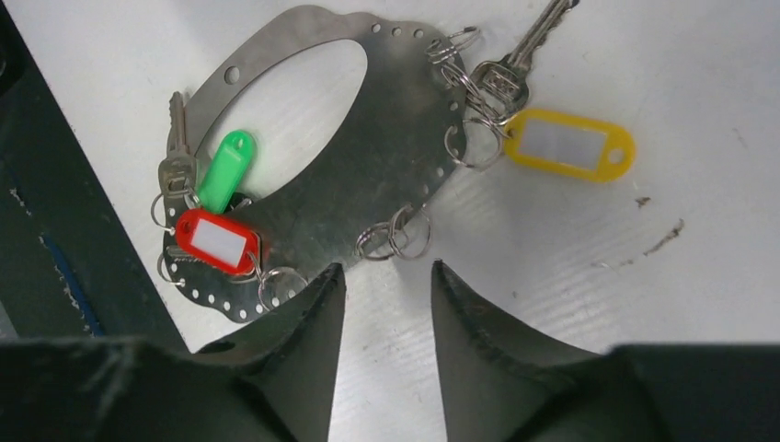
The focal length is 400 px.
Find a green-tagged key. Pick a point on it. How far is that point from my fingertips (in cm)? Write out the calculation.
Where the fingertips would meet: at (387, 272), depth: about 14.9 cm
Green-tagged key: at (228, 166), depth: about 19.2 cm
Forward = object depth - fingertip depth = 19.2 - 14.9 = 4.3 cm
Right of the fingertips: about -7.7 cm
Down from the fingertips: about -4.6 cm
Distance = sqrt(forward^2 + right^2 + down^2) = sqrt(4.3^2 + (-7.7)^2 + (-4.6)^2) = 9.9 cm
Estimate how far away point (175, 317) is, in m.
0.223
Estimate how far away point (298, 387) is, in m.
0.074
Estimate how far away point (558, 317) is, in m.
0.161
